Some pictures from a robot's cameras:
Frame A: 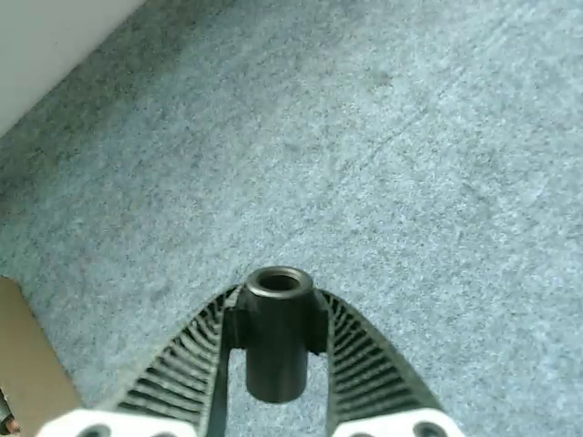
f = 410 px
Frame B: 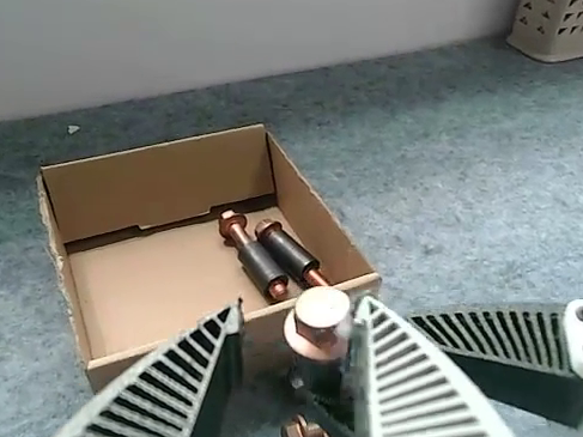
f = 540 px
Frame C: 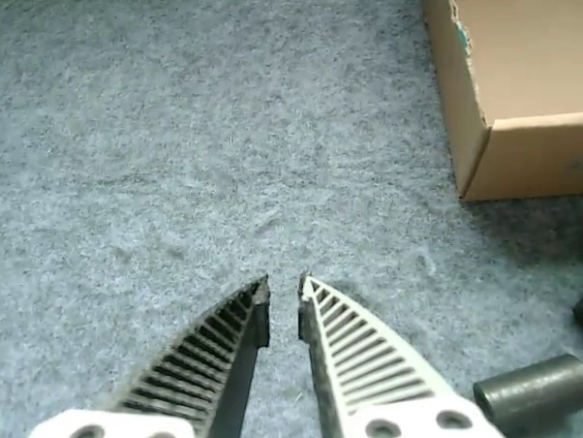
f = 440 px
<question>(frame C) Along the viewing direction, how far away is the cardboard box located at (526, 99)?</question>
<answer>The photo places the cardboard box located at (526, 99) at a depth of 20.3 cm.</answer>
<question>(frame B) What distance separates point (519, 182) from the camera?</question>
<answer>The camera sees point (519, 182) at a depth of 44.0 cm.</answer>
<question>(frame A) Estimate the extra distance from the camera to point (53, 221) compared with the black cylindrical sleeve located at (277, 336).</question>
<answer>The front-to-back separation from the black cylindrical sleeve located at (277, 336) back to point (53, 221) is 21.1 cm.</answer>
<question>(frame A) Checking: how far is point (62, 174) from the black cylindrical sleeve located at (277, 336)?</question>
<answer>In the real scene, point (62, 174) and the black cylindrical sleeve located at (277, 336) are separated by 30.7 cm, point to point.</answer>
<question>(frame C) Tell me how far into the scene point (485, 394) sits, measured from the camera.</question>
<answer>The camera is separated from point (485, 394) by 14.3 cm.</answer>
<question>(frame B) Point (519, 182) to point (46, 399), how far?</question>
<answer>Measured point to point, point (519, 182) and point (46, 399) are 37.1 cm apart.</answer>
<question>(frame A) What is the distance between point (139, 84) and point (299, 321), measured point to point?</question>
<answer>Between point (139, 84) and point (299, 321), the distance is 31.5 cm.</answer>
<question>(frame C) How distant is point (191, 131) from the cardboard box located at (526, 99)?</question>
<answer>The real-world distance between the cardboard box located at (526, 99) and point (191, 131) is approximately 16.4 cm.</answer>
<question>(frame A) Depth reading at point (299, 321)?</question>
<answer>Point (299, 321) sits 11.1 cm from the camera.</answer>
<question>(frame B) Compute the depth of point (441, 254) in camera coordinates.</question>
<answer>The range from the camera to point (441, 254) is 37.1 cm.</answer>
